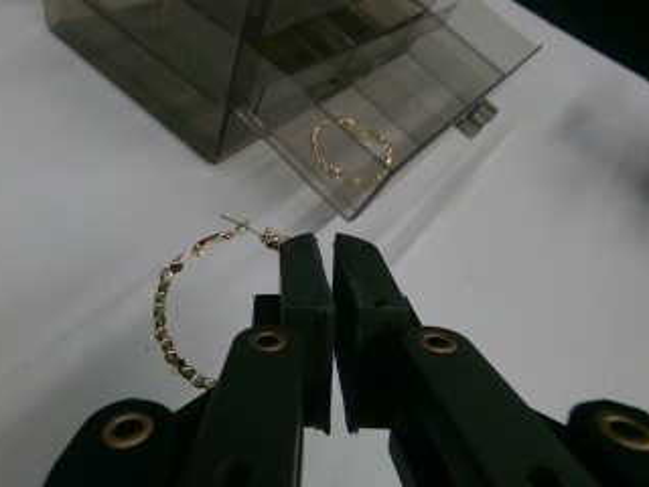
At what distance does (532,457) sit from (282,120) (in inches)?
6.23

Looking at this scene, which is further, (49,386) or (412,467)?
(49,386)

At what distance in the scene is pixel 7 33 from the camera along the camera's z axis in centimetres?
22.4

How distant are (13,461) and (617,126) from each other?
510mm

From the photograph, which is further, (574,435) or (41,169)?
(41,169)

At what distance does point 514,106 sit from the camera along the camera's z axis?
388mm

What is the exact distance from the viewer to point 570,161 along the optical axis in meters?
0.364

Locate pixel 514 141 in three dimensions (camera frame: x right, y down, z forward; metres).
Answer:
(0.146, -0.079, 0.354)

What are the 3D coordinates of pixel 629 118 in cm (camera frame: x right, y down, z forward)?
(29.5, -12.1, 45.3)

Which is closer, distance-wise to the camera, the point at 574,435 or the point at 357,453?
the point at 574,435

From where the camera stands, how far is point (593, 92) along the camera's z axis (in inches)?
18.25

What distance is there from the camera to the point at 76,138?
201mm

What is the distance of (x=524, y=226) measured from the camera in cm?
29.2

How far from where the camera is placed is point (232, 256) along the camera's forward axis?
0.649 feet

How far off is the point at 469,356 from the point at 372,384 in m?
0.018

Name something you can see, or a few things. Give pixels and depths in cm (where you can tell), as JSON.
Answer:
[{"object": "desk", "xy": [9, 252], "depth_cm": 16.0}, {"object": "open drawer", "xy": [382, 112], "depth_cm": 31.1}, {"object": "gold hoop earring", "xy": [171, 305]}]

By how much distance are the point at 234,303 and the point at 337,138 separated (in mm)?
80

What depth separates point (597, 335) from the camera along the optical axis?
256 mm
